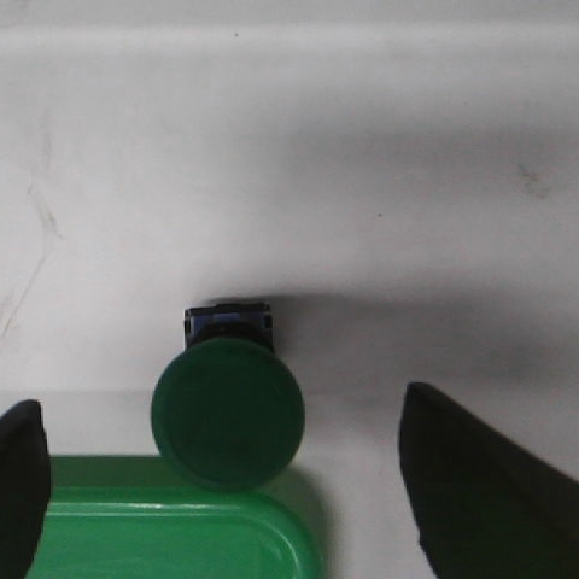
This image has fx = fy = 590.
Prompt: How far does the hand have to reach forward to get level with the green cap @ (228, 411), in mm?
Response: approx. 29 mm

